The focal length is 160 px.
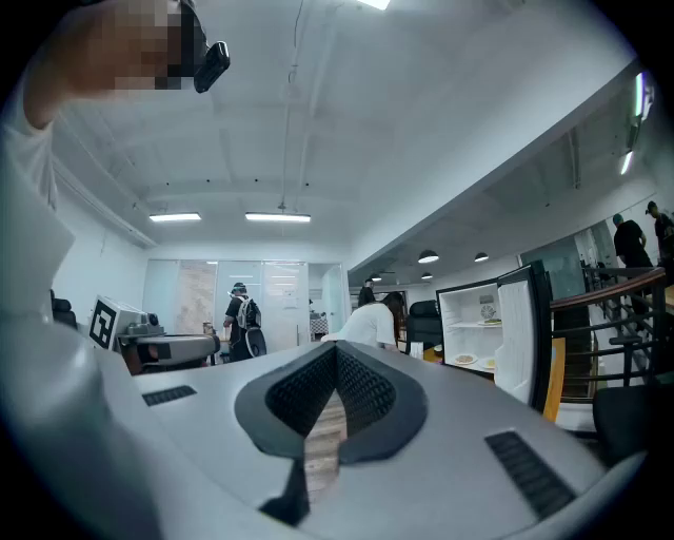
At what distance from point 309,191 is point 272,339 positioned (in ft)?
10.720

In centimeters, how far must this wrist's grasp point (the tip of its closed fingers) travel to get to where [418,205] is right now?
211.4

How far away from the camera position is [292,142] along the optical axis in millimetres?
2118

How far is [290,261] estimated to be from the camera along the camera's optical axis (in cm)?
366.3

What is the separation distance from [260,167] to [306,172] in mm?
857

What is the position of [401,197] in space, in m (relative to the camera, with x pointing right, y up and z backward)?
(0.911, 0.967, -2.063)

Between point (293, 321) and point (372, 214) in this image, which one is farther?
point (293, 321)

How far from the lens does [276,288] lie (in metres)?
3.479

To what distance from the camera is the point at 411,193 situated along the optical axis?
6.144 feet

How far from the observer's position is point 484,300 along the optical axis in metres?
0.702

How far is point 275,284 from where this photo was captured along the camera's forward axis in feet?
11.468

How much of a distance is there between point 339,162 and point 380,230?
1.421 metres

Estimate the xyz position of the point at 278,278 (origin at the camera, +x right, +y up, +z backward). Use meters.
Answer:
(-1.357, -0.296, -3.546)

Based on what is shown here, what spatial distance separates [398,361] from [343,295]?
3.700 meters

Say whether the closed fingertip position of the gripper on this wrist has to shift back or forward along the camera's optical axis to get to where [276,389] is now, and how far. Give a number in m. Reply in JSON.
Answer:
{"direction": "back", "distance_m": 0.053}

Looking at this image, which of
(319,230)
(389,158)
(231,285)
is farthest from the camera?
(319,230)

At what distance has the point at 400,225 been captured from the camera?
2134 millimetres

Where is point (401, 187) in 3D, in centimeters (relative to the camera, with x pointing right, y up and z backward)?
(91.1, 111.6, -203.0)

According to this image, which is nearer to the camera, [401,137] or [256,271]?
[401,137]

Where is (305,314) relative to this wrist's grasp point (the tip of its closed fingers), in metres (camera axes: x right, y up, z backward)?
(-0.714, -1.065, -3.427)

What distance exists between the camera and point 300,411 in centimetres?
6.3

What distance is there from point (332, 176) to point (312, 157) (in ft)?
1.846

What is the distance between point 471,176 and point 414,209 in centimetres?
80.9

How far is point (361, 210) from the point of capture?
3.267 m

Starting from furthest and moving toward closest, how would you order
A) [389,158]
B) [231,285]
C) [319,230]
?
[319,230], [231,285], [389,158]

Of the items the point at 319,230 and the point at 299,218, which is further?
the point at 319,230

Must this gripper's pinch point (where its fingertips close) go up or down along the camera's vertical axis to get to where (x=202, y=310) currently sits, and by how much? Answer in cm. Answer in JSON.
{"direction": "down", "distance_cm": 95.5}
